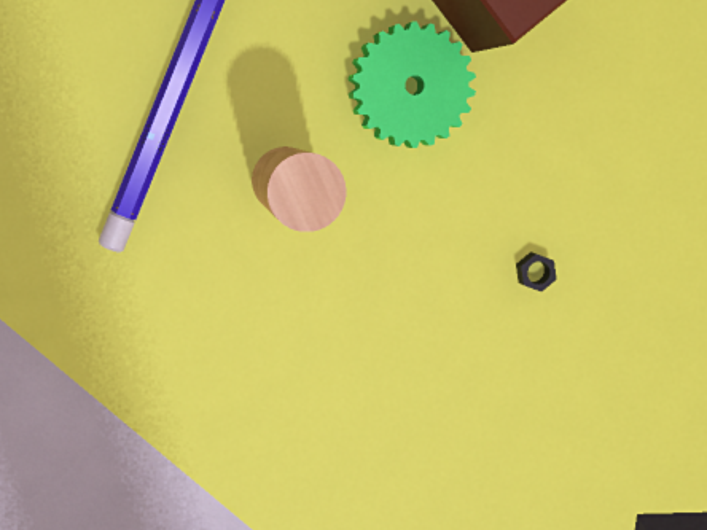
Input: Does the nut at (546, 274) lie farther from the camera than the cylinder at (300, 188)?
[A] No [B] Yes
Output: B
Input: Compute the norm of the vector from the pencil at (174, 88) to the gear at (430, 75).
[A] 8.0 inches [B] 0.8 inches [C] 3.6 inches [D] 1.7 inches
Output: C
Input: The surface at (129, 171) — depth?
[A] 15.1 inches [B] 9.9 inches
Output: A
Input: Depth of the surface at (320, 19) from the viewer?
[A] 15.5 inches [B] 3.2 inches [C] 7.1 inches
Output: A
Input: Please report the distance between the lens and the pencil at (174, 88).
[A] 46.6 inches [B] 26.4 inches [C] 14.9 inches
Output: C
